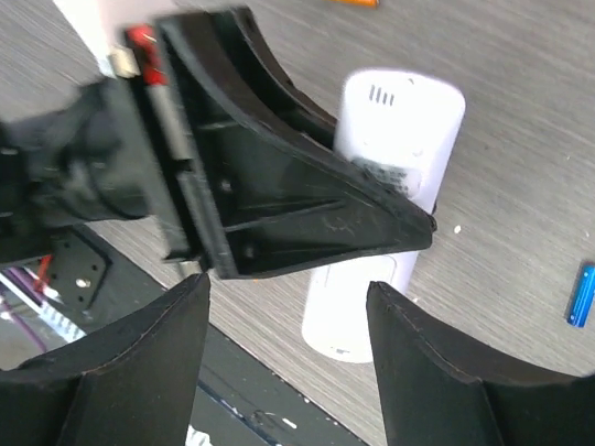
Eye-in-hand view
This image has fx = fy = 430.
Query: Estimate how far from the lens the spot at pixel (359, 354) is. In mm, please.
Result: It's roughly 209 mm from the lens.
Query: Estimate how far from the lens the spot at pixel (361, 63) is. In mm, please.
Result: It's roughly 319 mm from the lens.
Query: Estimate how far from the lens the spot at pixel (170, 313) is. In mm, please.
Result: It's roughly 105 mm from the lens.
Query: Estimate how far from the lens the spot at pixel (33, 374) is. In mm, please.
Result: It's roughly 61 mm from the lens.
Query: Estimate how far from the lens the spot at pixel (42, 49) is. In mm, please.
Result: It's roughly 415 mm from the lens.
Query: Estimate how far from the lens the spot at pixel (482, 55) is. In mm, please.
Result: It's roughly 293 mm from the lens.
